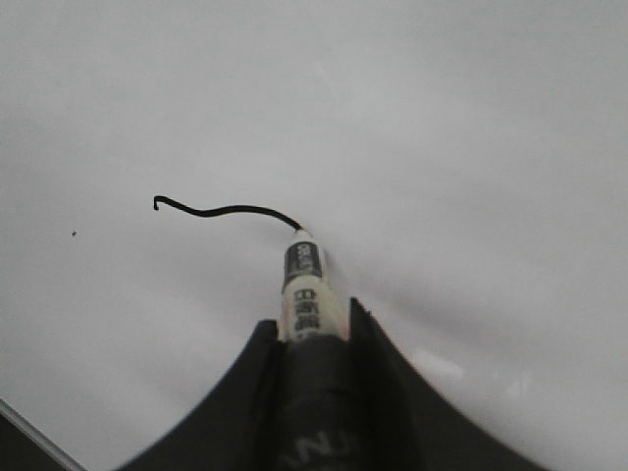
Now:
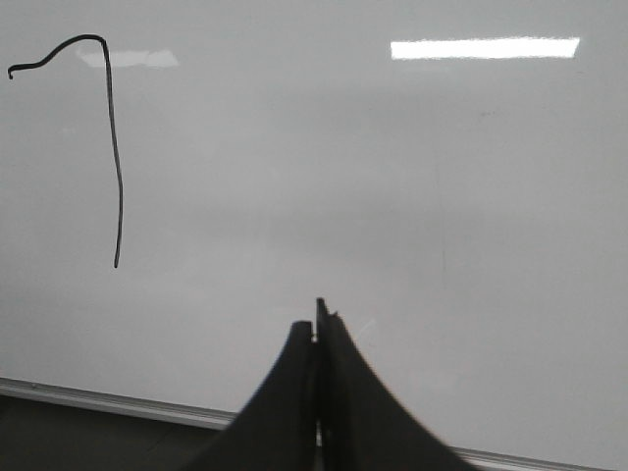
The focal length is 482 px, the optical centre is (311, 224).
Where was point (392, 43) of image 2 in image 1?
out of view
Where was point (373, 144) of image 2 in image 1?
out of view
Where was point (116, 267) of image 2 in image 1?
out of view
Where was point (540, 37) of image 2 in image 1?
out of view
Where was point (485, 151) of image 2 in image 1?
out of view
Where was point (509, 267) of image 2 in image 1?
out of view
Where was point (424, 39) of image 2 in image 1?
out of view
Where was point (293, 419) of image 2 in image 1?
on the gripper
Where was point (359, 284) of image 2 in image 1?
out of view
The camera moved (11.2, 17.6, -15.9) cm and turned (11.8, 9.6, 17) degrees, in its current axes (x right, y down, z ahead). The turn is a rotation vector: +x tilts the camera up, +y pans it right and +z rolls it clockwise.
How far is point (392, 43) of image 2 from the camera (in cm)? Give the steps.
Same point in image 1: out of view, so can't triangulate
Depth by eye ≈ 29.6 cm
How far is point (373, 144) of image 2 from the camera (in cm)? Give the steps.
Same point in image 1: out of view, so can't triangulate
Depth by eye ≈ 31.2 cm
